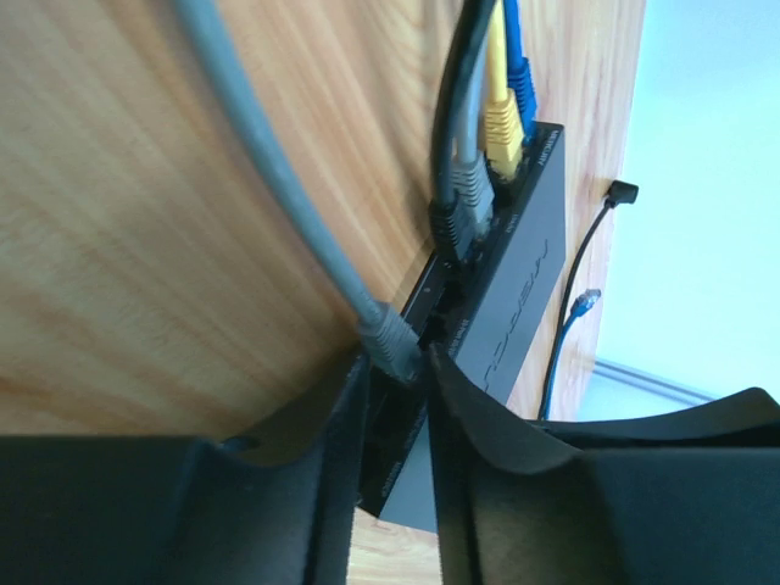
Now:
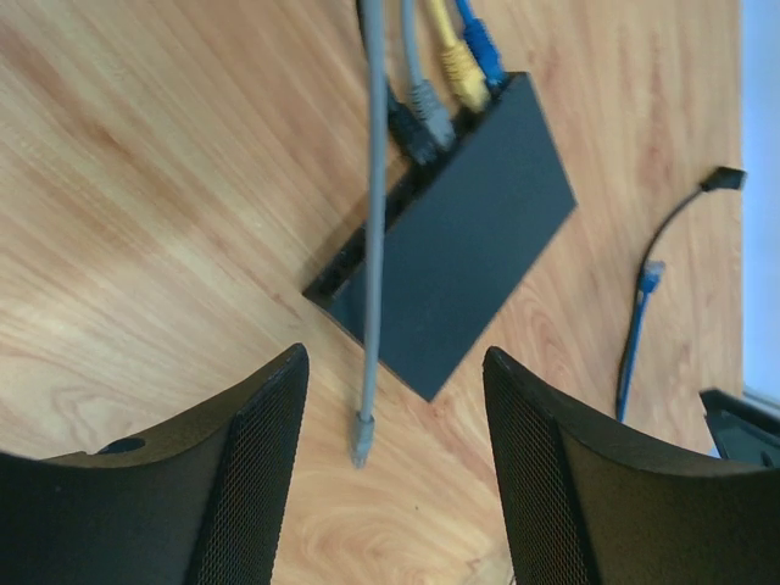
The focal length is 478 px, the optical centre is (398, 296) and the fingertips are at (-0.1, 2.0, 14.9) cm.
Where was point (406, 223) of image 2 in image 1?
[459, 359]
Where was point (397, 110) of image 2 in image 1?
[454, 201]
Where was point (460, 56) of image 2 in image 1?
[510, 113]
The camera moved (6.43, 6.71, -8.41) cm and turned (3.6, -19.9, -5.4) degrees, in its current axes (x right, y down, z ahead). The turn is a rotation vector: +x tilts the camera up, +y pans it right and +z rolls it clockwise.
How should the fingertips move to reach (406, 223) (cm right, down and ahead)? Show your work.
Same point in image 1: (459, 359)
Lens distortion: small
Without the rotation = (459, 359) rotated by (-3.6, 19.9, 5.4) degrees = (636, 414)
Shift in x = 636 - 406 = 230 px
Pixels from centre = 636 - 398 = 238 px
Depth = (focal length * move right - pixels from centre * move ahead) / shift = (478 * 6.43 - 238 * (-8.41)) / 230 = (3073.54 - (-2001.58)) / 230 = 5075.12 / 230 = 22.1 cm
Right of the camera = (x - centre x) * depth / focal length = (406 - 398) * 22.1 / 478 = 0.4 cm
Down from the camera = (y - centre y) * depth / focal length = (223 - 296) * 22.1 / 478 = -3.4 cm
Offset = (right, down, depth) - fingertips = (0.4, -3.4, 22.1) - (-0.1, 2.0, 14.9) = (0.5, -5.4, 7.2) cm
Between the fingers? no
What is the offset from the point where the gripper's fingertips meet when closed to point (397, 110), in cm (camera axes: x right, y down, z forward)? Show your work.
Same point in image 1: (454, 201)
Lens distortion: small
Without the rotation = (454, 201) rotated by (-3.6, 19.9, 5.4) degrees = (644, 238)
Shift in x = 644 - 397 = 247 px
Pixels from centre = 644 - 398 = 246 px
Depth = (focal length * move right - pixels from centre * move ahead) / shift = (478 * 6.43 - 246 * (-8.41)) / 247 = (3073.54 - (-2068.86)) / 247 = 5142.4 / 247 = 20.8 cm
Right of the camera = (x - centre x) * depth / focal length = (397 - 398) * 20.8 / 478 = 0.0 cm
Down from the camera = (y - centre y) * depth / focal length = (110 - 296) * 20.8 / 478 = -8.1 cm
Offset = (right, down, depth) - fingertips = (0.0, -8.1, 20.8) - (-0.1, 2.0, 14.9) = (0.1, -10.1, 5.9) cm
Between the fingers? no
